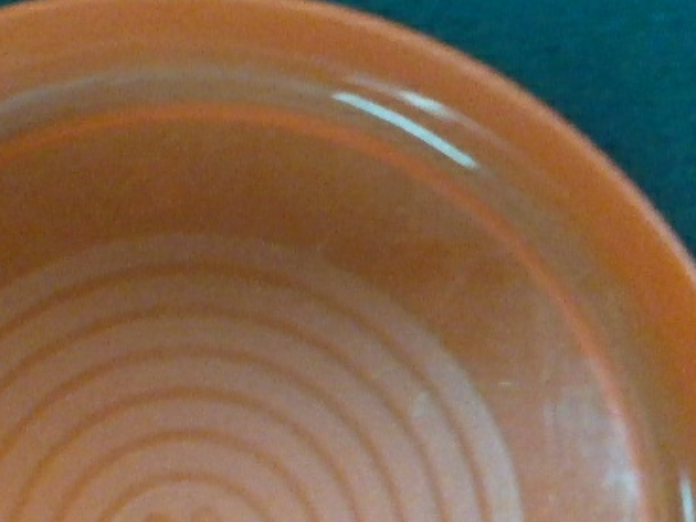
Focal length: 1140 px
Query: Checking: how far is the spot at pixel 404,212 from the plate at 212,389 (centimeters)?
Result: 4.4
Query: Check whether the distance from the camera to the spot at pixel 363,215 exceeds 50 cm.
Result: nope
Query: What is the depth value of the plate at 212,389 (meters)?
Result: 0.191
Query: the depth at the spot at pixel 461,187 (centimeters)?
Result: 18.9
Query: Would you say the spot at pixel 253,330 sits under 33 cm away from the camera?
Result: yep
